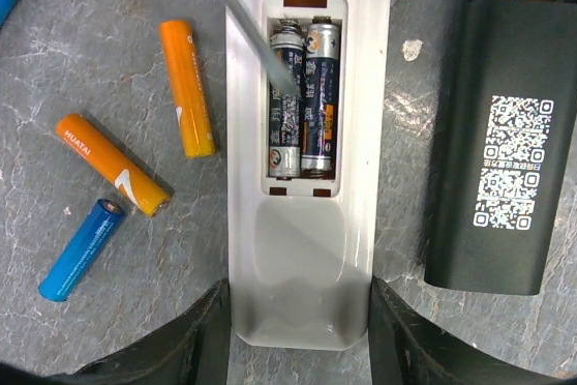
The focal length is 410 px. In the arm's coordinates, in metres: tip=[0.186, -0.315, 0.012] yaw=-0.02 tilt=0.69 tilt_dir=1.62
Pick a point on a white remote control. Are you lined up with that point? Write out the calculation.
White remote control: pixel (300, 239)
Where the gripper would land if it went straight down: (301, 292)
Offset right in the image ≈ 0.001 m
Offset up in the image ≈ 0.022 m
Image right, in the arm's axes = (cos(yaw), sin(yaw)) = (cos(-0.02), sin(-0.02)) = (1.000, -0.020)
Image up, in the arm's axes = (-sin(yaw), cos(yaw)) = (0.020, 1.000)
Move = offset right × image right + offset up × image up = 0.001 × (1.000, -0.020) + 0.022 × (0.020, 1.000) = (0.001, 0.022) m
Goal = tip + move = (0.186, -0.315) + (0.001, 0.022) = (0.187, -0.293) m
Distance to move = √(0.001² + 0.022²) = 0.022 m
Lined up (within 0.02 m)? 0.022 ≥ 0.02, so no
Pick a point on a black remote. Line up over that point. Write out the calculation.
Black remote: pixel (514, 145)
Where the gripper would land if it went straight down: (301, 292)
Offset right in the image ≈ 0.067 m
Offset up in the image ≈ 0.051 m
Image right, in the arm's axes = (cos(yaw), sin(yaw)) = (cos(-0.02), sin(-0.02)) = (1.000, -0.020)
Image up, in the arm's axes = (-sin(yaw), cos(yaw)) = (0.020, 1.000)
Move = offset right × image right + offset up × image up = 0.067 × (1.000, -0.020) + 0.051 × (0.020, 1.000) = (0.068, 0.050) m
Goal = tip + move = (0.186, -0.315) + (0.068, 0.050) = (0.254, -0.265) m
Distance to move = √(0.068² + 0.050²) = 0.084 m
Lined up before the move (within 0.02 m)? 0.084 ≥ 0.02, so no
